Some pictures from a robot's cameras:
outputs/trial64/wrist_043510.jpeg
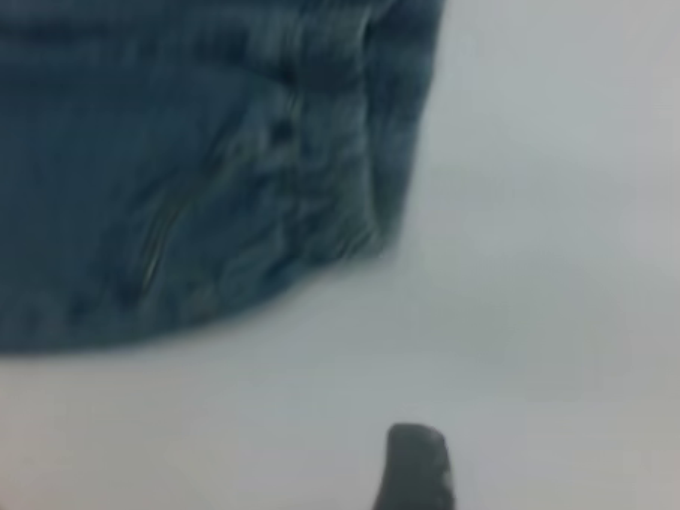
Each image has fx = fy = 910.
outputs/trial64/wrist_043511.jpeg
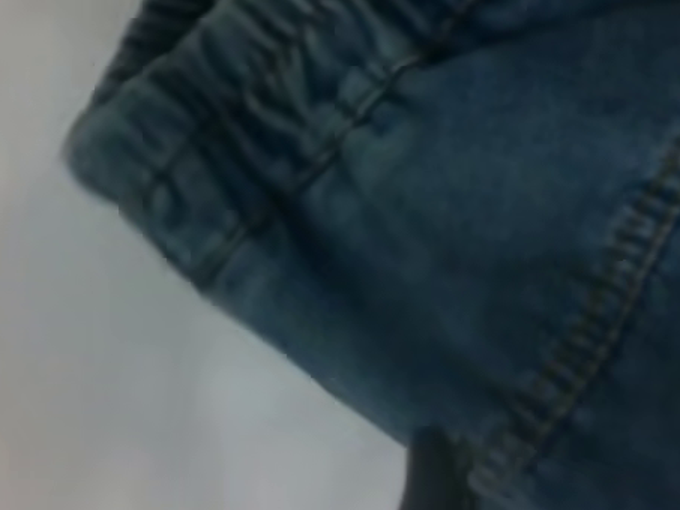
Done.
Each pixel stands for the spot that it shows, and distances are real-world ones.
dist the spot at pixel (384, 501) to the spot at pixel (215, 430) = 0.05 metres
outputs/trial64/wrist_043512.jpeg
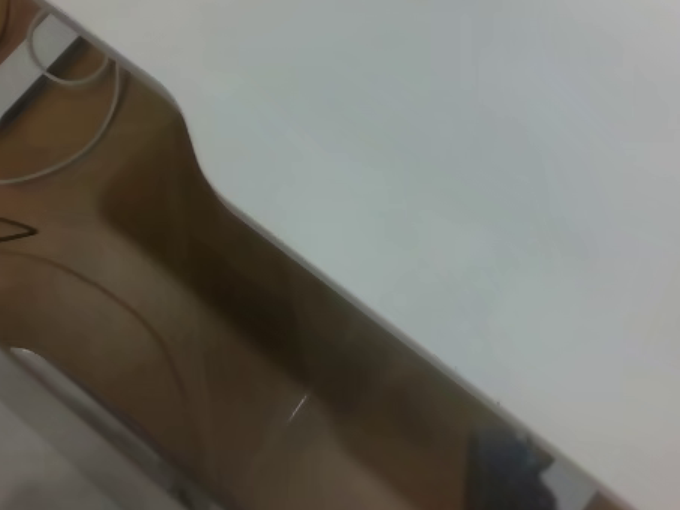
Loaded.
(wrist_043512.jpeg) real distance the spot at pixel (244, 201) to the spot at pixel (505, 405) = 0.14 metres
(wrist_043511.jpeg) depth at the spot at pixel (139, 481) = 0.28 metres
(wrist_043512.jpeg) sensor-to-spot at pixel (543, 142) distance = 0.40 metres
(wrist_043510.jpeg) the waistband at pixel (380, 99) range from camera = 0.48 metres
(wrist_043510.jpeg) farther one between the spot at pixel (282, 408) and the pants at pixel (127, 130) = the pants at pixel (127, 130)
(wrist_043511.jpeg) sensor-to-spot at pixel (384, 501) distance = 0.26 metres
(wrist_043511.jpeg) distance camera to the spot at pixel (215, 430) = 0.27 metres
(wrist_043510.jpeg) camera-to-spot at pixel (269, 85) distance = 0.48 metres
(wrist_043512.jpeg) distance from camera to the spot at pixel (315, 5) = 0.43 metres
